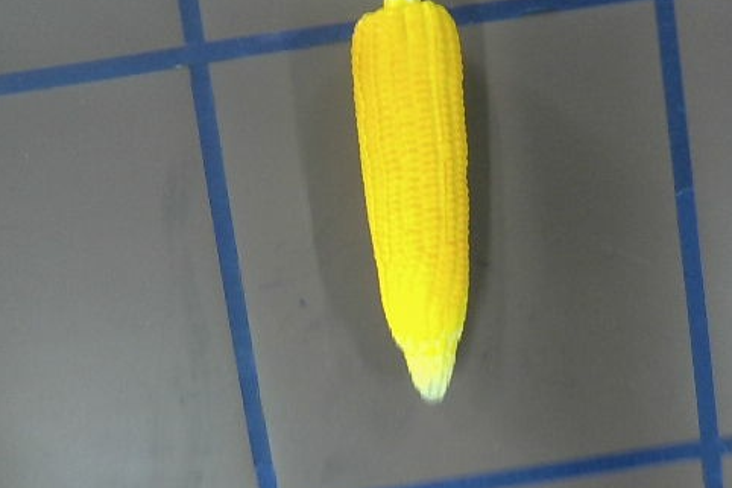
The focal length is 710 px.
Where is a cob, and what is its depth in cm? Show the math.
Position in the image: (407, 63)
Edge pixels: (366, 201), (466, 195)
Span in the image = sqrt((466 - 366)^2 + (201 - 195)^2) = 100 px
Physical span: about 4.6 cm
Distance from the camera = focal length * physical span / span in the image = 710 * 4.6 / 100 = 32.7 cm
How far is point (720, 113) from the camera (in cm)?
35.7
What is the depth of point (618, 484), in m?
0.376
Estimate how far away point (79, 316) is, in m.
0.360
